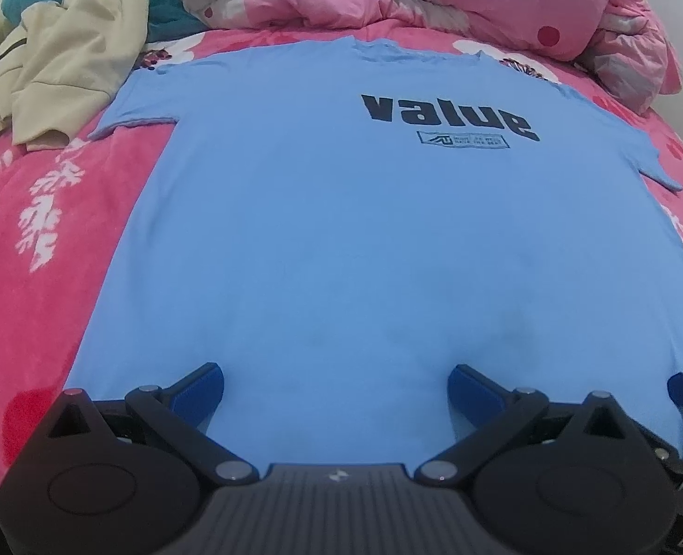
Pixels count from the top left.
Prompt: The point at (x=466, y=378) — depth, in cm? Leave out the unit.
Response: 11.9

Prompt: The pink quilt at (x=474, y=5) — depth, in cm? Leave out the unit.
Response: 41.6

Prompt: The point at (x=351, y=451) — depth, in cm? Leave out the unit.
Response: 12.0

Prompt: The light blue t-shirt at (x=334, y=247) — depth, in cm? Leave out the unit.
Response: 18.1

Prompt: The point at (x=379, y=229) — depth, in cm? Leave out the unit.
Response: 19.1

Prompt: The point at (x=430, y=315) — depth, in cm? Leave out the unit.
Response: 15.8

